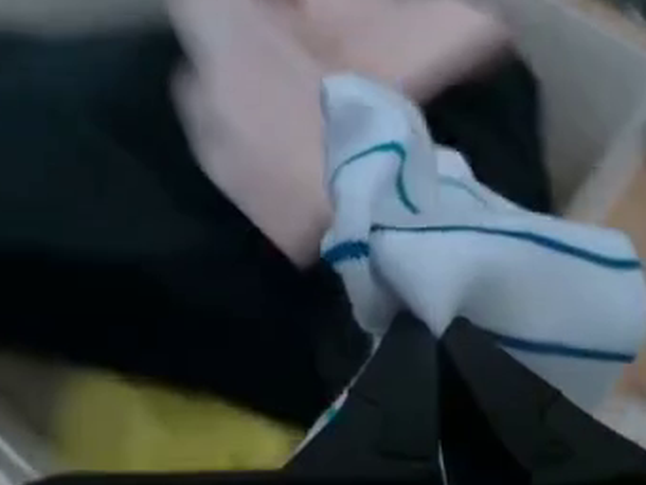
far object the point at (578, 139) vs the point at (381, 55): point at (578, 139)
far object the point at (495, 57) vs the point at (158, 232): point at (495, 57)
the point at (381, 55) to the point at (211, 131) straight line (inches): 4
estimated depth of the point at (305, 334) (inches): 11
range to the point at (211, 131) (inches): 10
